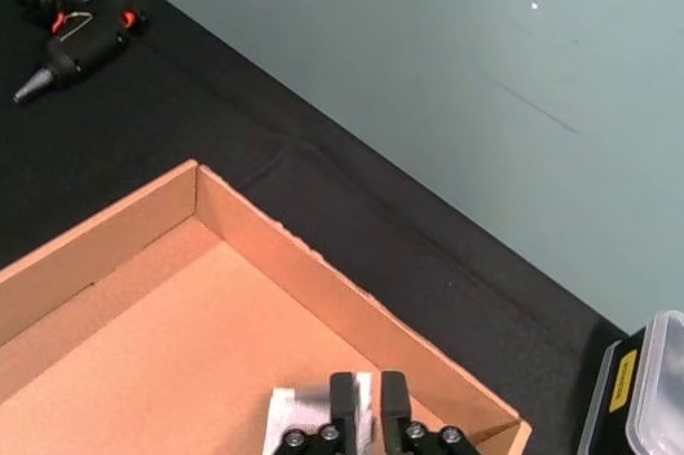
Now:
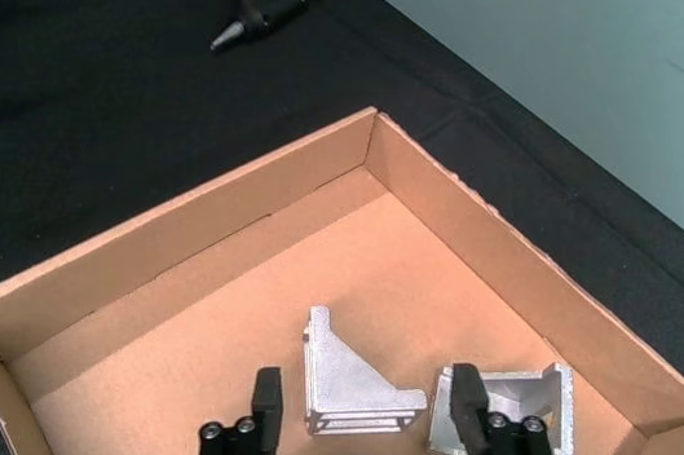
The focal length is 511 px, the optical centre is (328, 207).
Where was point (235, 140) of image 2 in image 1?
[50, 202]
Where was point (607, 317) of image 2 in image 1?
[426, 345]
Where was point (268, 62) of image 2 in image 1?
[85, 110]
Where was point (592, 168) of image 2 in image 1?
[416, 191]
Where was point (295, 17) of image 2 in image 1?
[114, 57]
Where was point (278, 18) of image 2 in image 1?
[93, 61]
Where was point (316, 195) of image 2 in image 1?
[144, 254]
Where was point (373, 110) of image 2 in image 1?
[193, 164]
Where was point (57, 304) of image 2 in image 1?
out of view
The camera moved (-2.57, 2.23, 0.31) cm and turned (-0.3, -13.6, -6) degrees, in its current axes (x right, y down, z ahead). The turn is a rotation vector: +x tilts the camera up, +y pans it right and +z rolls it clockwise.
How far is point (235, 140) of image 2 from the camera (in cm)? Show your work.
Match in image 1: (50, 202)
Lens distortion: small
With the camera's turn undone = (50, 202) rotated by (0.3, 13.6, 6) degrees = (193, 179)
Shift in x = 193 - 235 = -42 px
Pixels from centre = 193 - 328 = -135 px
Depth = (focal length * move right - pixels from centre * move ahead) / shift = (511 * (-2.57) - (-135) * 0.31) / (-42) = (-1313.27 - (-41.85)) / (-42) = -1271.42 / (-42) = 30.3 cm
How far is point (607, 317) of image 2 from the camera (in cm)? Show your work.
Match in image 1: (426, 345)
Lens distortion: small
With the camera's turn undone = (426, 345) rotated by (0.3, 13.6, 6) degrees = (543, 369)
Shift in x = 543 - 607 = -64 px
Pixels from centre = 543 - 328 = 215 px
Depth = (focal length * move right - pixels from centre * move ahead) / shift = (511 * (-2.57) - 215 * 0.31) / (-64) = (-1313.27 - 66.65) / (-64) = -1379.92 / (-64) = 21.6 cm
